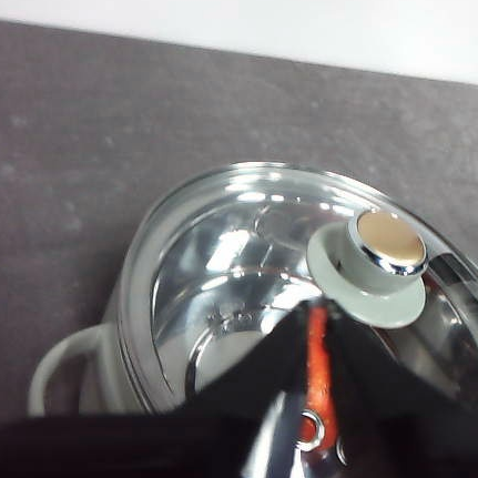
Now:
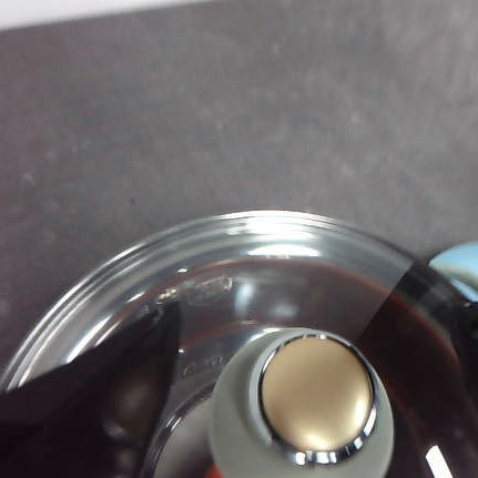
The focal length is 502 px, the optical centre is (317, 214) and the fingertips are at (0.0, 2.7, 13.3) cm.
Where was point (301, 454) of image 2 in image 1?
[381, 264]
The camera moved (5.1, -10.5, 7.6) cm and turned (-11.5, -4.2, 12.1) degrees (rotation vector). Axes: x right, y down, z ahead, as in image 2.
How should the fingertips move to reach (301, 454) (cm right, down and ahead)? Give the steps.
In image 1: (381, 264)
Lens distortion: small
Without the rotation = (381, 264) rotated by (11.5, 4.2, -12.1) degrees = (417, 145)
Parallax in y = 145 − 454 = -309 px
Pixels from centre = 145 − 214 = -69 px
Depth = (focal length × move down − pixels from centre × move ahead) ÷ parallax = (502 × (-10.5) − (-69) × 7.6) ÷ (-309) = (-5271 − (-524.4)) ÷ (-309) = -4746.6 ÷ (-309) = 15.4 cm
Right of the camera = (x − centre x) × depth ÷ focal length = (301 − 317) × 15.4 ÷ 502 = -0.5 cm
Down from the camera = (y − centre y) × depth ÷ focal length = (454 − 214) × 15.4 ÷ 502 = 7.4 cm
From the fingertips = (right, down, depth) − fingertips = (-0.5, 7.4, 15.4) − (0.0, 2.7, 13.3) = (-0.5, 4.7, 2.1) cm
Would the fingertips close on that exact spot? no
